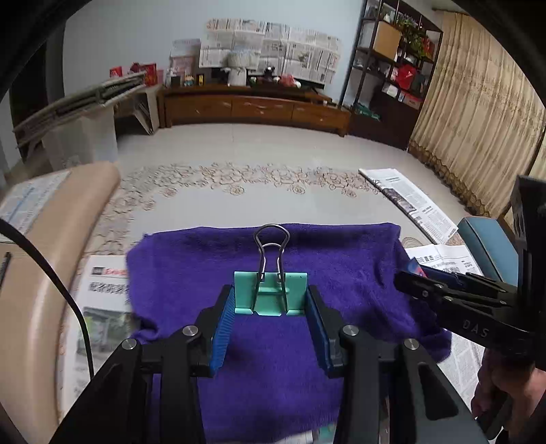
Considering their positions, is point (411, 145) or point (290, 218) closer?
point (290, 218)

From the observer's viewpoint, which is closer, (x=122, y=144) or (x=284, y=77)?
(x=122, y=144)

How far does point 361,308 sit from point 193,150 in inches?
56.52

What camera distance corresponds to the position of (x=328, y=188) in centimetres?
39.2

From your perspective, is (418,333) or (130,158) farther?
(130,158)

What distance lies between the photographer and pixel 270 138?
62.18 inches

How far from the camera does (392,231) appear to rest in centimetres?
26.8

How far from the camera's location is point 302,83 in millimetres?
1604

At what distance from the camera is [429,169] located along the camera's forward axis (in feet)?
6.553

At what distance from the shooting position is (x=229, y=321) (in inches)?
3.86

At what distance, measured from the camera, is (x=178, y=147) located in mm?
1313

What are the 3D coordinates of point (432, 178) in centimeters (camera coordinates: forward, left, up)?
(181.0, -188.5, 67.9)

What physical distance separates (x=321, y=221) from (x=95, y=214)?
36.9 cm

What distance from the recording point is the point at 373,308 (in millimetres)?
219

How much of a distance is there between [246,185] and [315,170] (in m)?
0.165

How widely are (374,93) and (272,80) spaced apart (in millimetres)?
1357

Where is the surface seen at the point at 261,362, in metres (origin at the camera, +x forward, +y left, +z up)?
(0.170, 0.007, -0.115)

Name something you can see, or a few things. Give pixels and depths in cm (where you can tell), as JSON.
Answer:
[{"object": "mint-green binder clip", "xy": [270, 294], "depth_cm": 11.4}, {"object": "beige padded armrest", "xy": [41, 273]}, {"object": "blue chair seat", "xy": [485, 239]}, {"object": "floral cloth", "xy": [239, 178], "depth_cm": 36.9}, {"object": "purple towel", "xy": [307, 260], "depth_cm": 25.7}]
